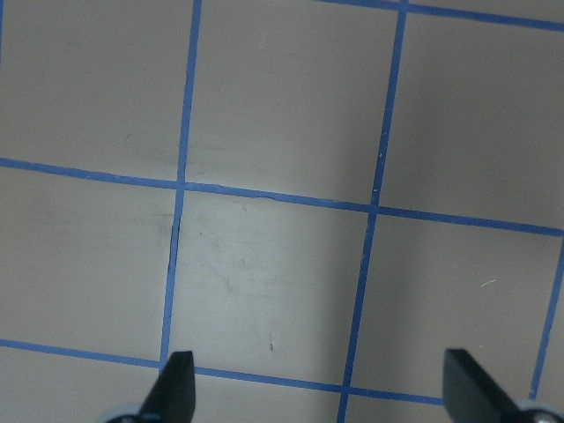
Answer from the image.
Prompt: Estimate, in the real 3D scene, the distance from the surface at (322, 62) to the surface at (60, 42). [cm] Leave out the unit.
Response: 31.7

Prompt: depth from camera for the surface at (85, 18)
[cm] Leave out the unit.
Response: 48.6

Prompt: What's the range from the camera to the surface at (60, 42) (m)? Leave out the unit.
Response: 0.490

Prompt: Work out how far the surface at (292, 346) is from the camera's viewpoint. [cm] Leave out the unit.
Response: 52.7

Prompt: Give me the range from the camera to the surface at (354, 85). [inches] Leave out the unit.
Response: 19.2

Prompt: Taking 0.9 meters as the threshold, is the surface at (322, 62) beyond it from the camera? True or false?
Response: false

